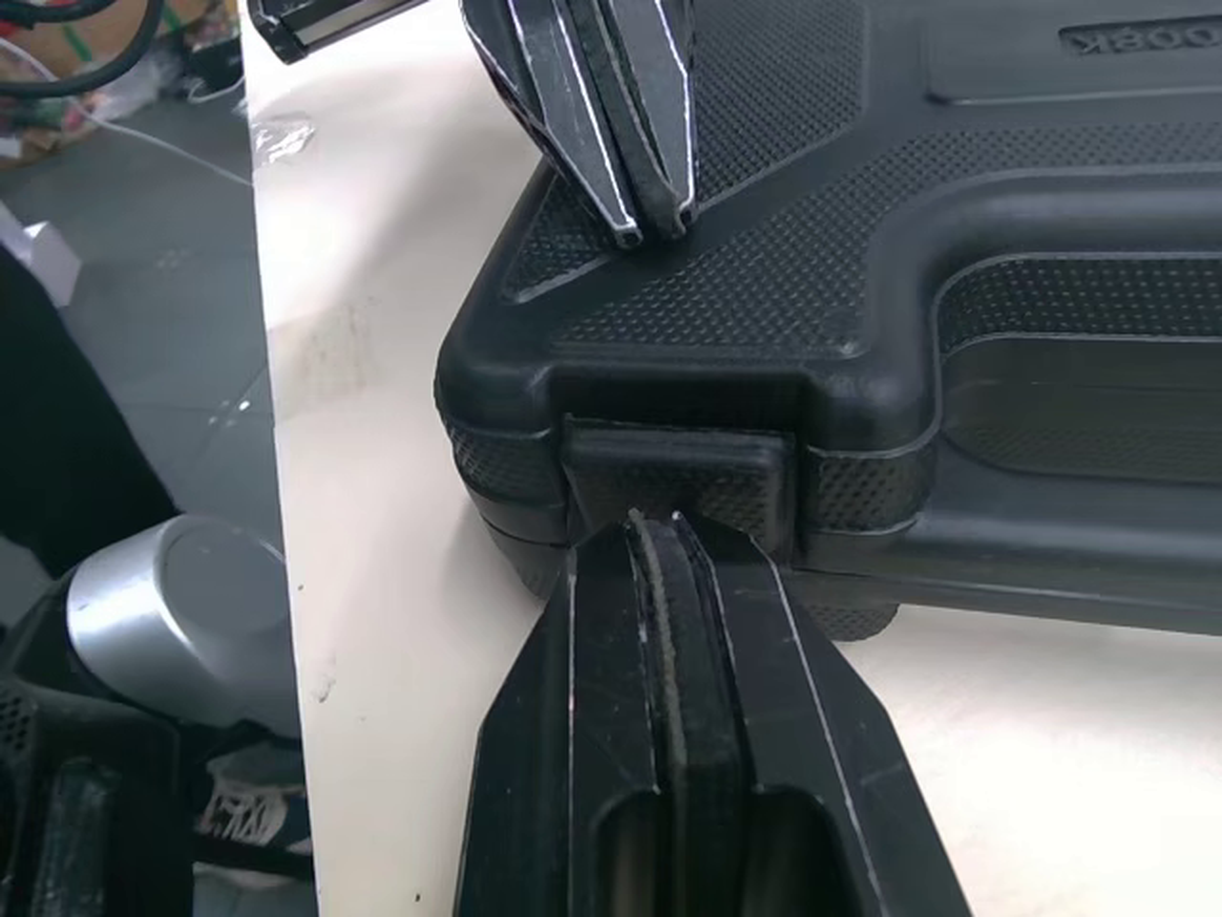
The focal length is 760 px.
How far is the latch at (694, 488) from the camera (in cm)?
10.1
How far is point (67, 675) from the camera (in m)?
0.276
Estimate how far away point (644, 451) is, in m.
0.096
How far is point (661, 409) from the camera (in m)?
0.096
